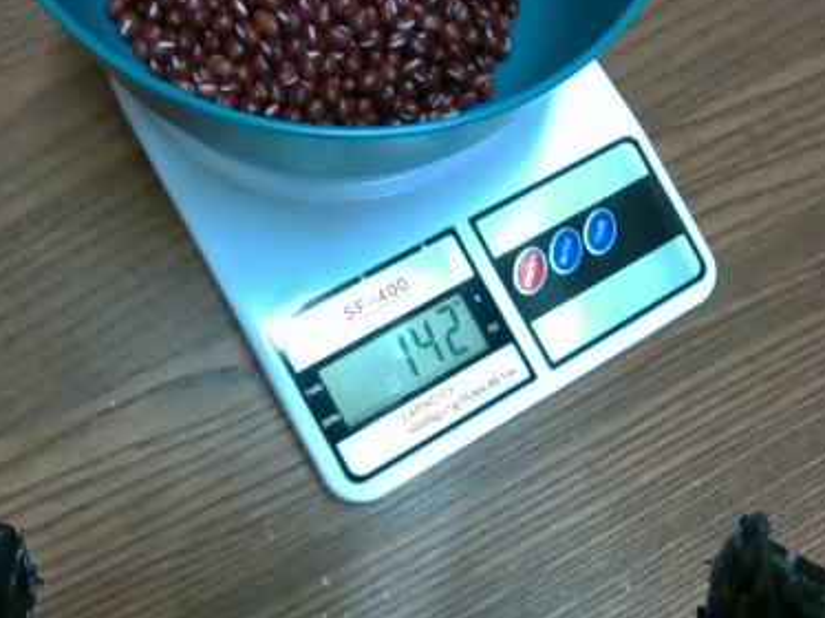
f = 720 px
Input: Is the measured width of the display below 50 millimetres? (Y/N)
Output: Y
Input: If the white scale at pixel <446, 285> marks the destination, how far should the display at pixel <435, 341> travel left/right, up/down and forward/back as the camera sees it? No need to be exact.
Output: 4 millimetres right, 17 millimetres up, 3 millimetres forward
